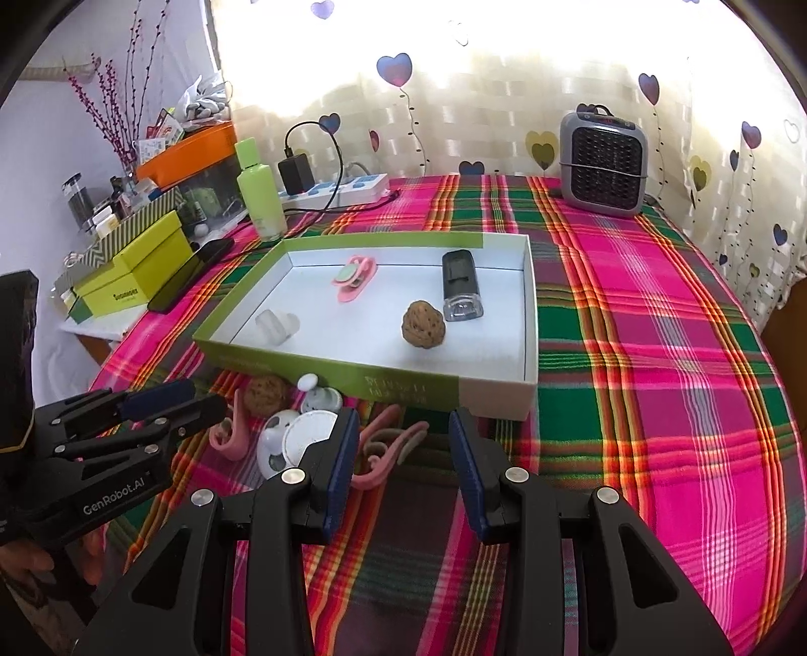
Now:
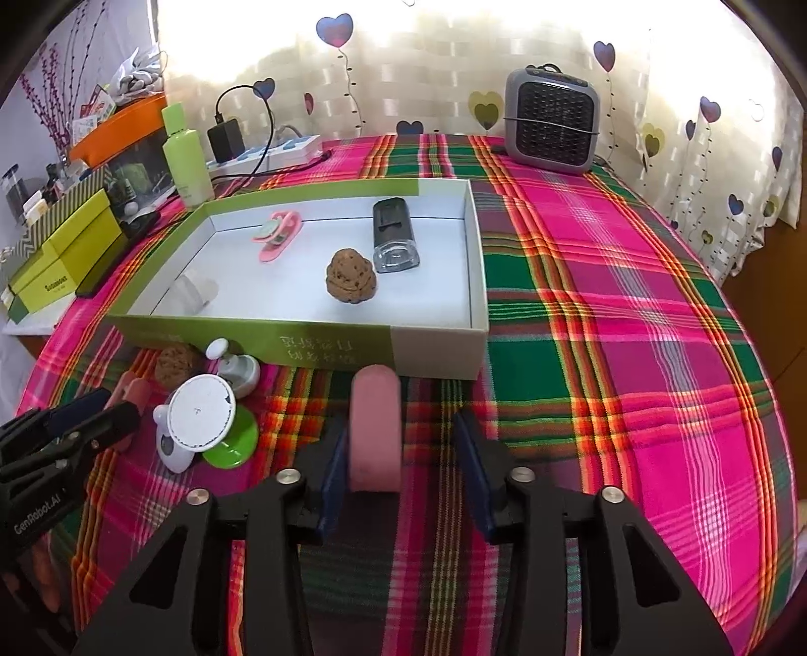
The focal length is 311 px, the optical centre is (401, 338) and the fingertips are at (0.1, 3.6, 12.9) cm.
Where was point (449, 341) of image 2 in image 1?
[506, 390]
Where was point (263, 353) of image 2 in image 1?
[345, 388]
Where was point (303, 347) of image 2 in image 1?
[383, 387]
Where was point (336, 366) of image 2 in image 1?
[409, 403]
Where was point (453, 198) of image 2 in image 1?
[513, 251]
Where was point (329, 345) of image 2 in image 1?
[406, 387]
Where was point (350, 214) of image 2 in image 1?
[421, 261]
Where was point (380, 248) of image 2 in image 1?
[449, 300]
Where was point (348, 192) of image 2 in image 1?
[419, 241]
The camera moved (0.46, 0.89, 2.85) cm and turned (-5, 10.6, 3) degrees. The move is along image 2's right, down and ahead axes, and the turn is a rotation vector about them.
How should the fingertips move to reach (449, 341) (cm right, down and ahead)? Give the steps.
Match in image 1: (506, 390)
Lens distortion: too large to triangulate
Depth by eye ≈ 11.9 cm
Right of the camera = (x - centre x) × depth / focal length = (449 - 401) × 11.9 / 311 = 1.8 cm
Down from the camera = (y - centre y) × depth / focal length = (341 - 338) × 11.9 / 311 = 0.1 cm
From the fingertips = (right, down, depth) - fingertips = (1.8, 0.1, 11.9) - (0.1, 3.6, 12.9) = (1.7, -3.5, -1.0) cm
Between the fingers? no
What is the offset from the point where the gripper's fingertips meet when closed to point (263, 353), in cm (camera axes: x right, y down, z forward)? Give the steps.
Match in image 1: (345, 388)
Lens distortion: too large to triangulate
Depth by eye ≈ 14.2 cm
Right of the camera ≈ -6.8 cm
Down from the camera ≈ 0.8 cm
From the fingertips = (right, down, depth) - fingertips = (-6.8, 0.8, 14.2) - (0.1, 3.6, 12.9) = (-6.9, -2.8, 1.3) cm
Between the fingers? no
